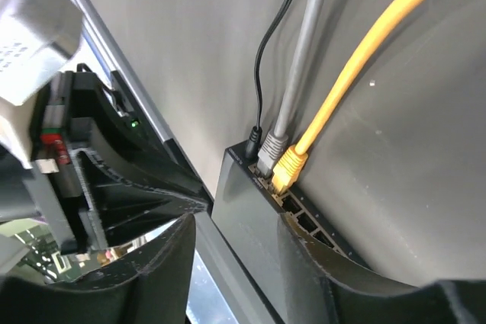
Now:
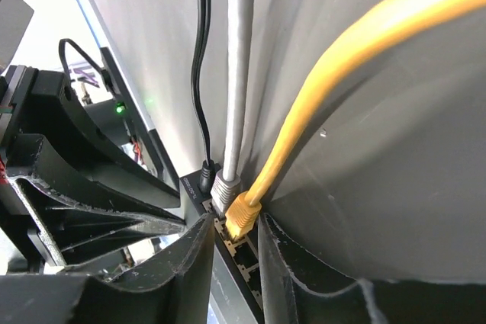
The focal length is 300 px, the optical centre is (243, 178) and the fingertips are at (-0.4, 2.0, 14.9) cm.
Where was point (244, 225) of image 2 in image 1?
[294, 173]
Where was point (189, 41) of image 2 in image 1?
[232, 39]
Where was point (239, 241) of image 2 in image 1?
[283, 194]
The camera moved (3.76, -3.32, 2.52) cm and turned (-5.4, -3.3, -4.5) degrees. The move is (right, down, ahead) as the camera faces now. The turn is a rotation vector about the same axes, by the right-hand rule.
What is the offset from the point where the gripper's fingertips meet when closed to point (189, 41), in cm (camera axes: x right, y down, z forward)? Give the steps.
In image 1: (232, 39)
Lens distortion: small
Without the rotation = (232, 39) rotated by (5.4, 3.3, 4.5) degrees = (262, 3)
Shift in x = 262 - 189 = 73 px
Pixels from centre = 262 - 243 = 19 px
Depth = (focal length * move right - pixels from centre * move ahead) / shift = (300 * 3.76 - 19 * 2.52) / 73 = (1128 - 47.88) / 73 = 1080.12 / 73 = 14.8 cm
Right of the camera = (x - centre x) * depth / focal length = (189 - 243) * 14.8 / 300 = -2.7 cm
Down from the camera = (y - centre y) * depth / focal length = (41 - 178) * 14.8 / 300 = -6.8 cm
From the fingertips = (right, down, depth) - fingertips = (-2.7, -6.8, 14.8) - (-0.4, 2.0, 14.9) = (-2.3, -8.8, -0.1) cm
Is that point where the fingertips would close? no
